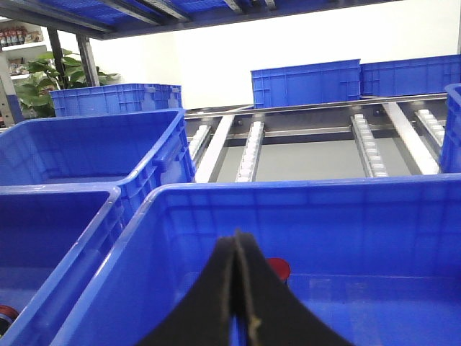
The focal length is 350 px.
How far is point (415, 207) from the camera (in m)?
0.43
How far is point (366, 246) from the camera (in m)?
0.47
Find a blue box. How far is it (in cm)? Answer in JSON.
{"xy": [119, 99], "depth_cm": 154.7}
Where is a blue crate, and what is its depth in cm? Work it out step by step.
Location: (328, 82)
Opposite edges: (253, 88), (359, 79)
Span in pixels = sqrt((359 - 253)^2 + (88 - 79)^2) = 106 px
Real span: about 40.1 cm
Distance = focal length * real span / span in pixels = 350 * 40.1 / 106 = 132.4 cm
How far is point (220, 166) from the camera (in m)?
0.91
